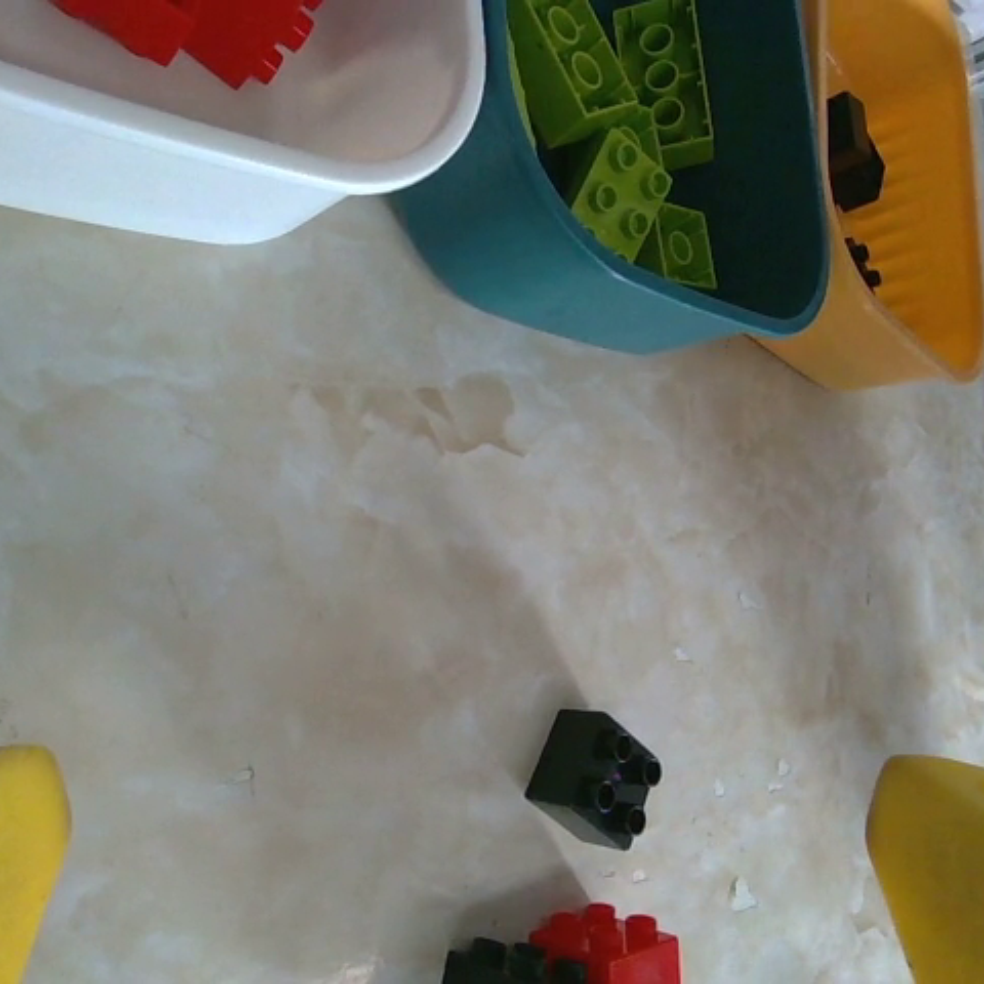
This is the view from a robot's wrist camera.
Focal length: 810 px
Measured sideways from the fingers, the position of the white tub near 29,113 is seventy millimetres left.
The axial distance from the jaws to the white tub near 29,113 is seventy-one millimetres.
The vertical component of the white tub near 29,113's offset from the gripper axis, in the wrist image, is seventy-one millimetres up.
